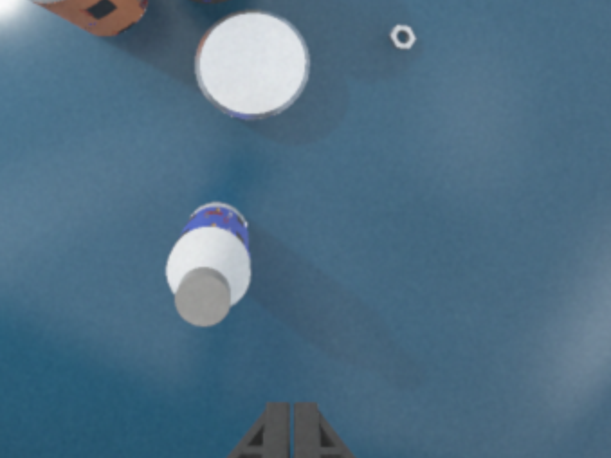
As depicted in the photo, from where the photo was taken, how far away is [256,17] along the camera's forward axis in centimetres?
29.0

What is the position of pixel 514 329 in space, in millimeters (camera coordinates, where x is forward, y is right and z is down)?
(432, 235, 107)

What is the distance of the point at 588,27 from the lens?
0.36m

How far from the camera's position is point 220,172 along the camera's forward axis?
0.35m

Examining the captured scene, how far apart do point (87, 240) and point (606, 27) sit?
0.58m

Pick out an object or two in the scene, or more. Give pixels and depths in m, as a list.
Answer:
- bottle (209, 260): 0.239 m
- nut (406, 33): 0.335 m
- can (253, 64): 0.298 m

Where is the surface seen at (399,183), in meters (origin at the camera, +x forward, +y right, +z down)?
(0.373, 0.083, -0.041)

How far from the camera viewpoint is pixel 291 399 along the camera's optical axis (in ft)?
1.35

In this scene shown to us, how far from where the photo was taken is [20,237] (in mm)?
333

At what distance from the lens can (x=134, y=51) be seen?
0.31m

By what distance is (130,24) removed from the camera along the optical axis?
298 millimetres

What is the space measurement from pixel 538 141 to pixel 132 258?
0.40 meters

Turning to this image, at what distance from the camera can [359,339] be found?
0.41 m
